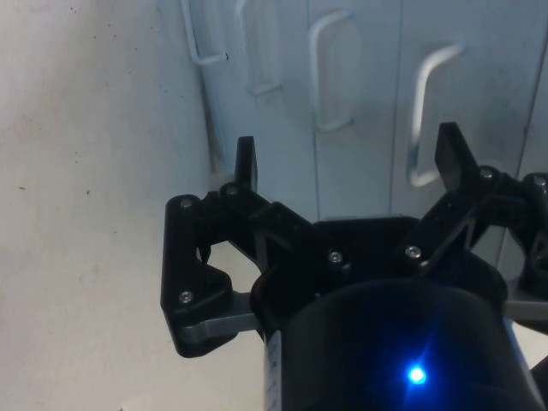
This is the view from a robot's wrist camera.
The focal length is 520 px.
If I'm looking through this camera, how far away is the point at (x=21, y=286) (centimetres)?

48.7 cm, roughly.

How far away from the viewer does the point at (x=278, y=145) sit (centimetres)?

Looks like 41.6 cm.

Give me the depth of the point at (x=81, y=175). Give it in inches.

I'd estimate 18.4 in.

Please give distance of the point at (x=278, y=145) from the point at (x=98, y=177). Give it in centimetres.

That's roughly 17.6 cm.

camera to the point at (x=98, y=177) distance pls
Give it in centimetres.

Looks like 47.8 cm.

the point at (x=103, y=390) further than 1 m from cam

No.

